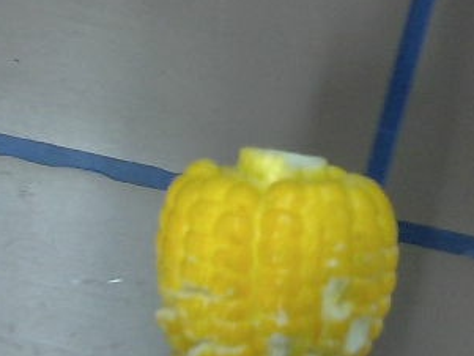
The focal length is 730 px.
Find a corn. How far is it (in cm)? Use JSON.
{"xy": [276, 246], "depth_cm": 12.8}
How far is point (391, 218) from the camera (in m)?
0.140
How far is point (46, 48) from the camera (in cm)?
32.9
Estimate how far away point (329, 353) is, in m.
0.132
